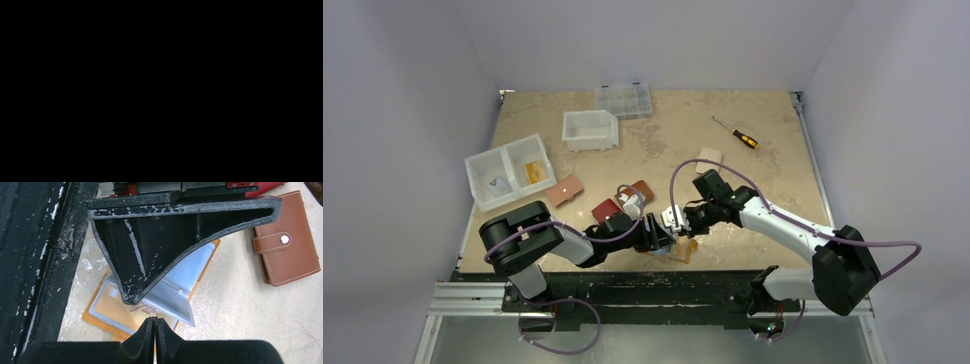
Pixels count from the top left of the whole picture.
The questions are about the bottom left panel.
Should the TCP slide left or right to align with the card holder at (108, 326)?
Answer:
Should be left.
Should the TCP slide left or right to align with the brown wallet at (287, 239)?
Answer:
Should be right.
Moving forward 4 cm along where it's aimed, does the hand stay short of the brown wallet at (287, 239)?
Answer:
yes
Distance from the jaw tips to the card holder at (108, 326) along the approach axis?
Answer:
Still 3.4 cm.
